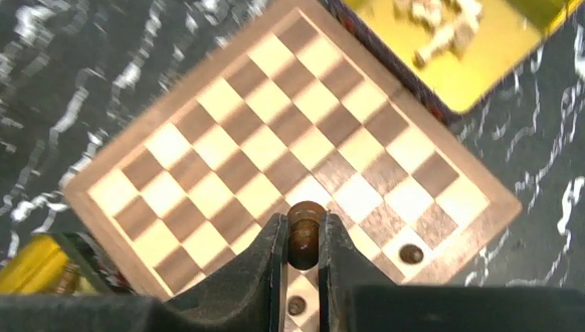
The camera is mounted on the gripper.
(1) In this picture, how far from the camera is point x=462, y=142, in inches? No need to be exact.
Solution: 15 in
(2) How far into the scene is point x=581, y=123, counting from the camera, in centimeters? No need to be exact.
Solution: 37 cm
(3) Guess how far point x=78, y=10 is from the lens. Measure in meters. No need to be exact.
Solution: 0.46 m
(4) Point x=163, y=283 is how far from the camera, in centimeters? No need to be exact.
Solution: 37 cm
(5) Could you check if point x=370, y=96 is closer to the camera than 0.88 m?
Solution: yes
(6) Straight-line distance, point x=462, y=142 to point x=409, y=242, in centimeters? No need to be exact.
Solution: 11 cm
